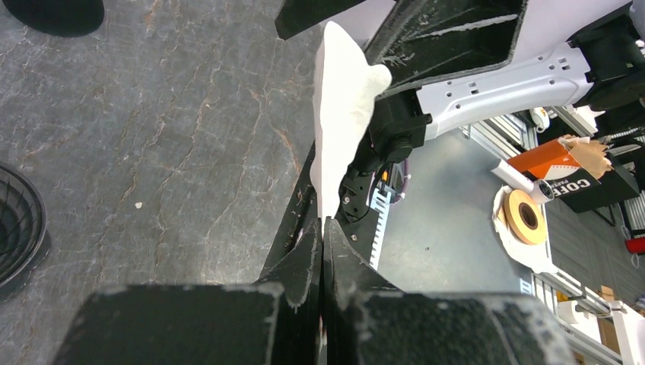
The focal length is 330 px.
Input: How much farther away does the surface at 492,245 sit than the surface at 235,192? [mm]
Output: That's about 236mm.
Input: The surface at 627,161 — depth? [mm]
Output: It's about 2996mm away.
Input: Estimate the distance between the camera and the surface at 468,30. [mm]
Output: It's about 149mm away.
Input: Straight-line distance, the surface at 468,30 to the surface at 492,245? [mm]
Output: Somewhere around 586mm.
Input: how far is the surface at 235,192 from the surface at 627,161 in real life
[mm]
Output: I'd say 3874mm.
Input: If I'm looking through this camera, how far away is the surface at 340,248? [mm]
Output: Depth: 102mm.
Input: Between the surface at 473,220 and the surface at 227,275, what's closest to the camera?
Output: The surface at 227,275 is closer to the camera.
Input: What distance separates the surface at 340,248 from the surface at 473,220? [mm]
Output: Somewhere around 603mm.
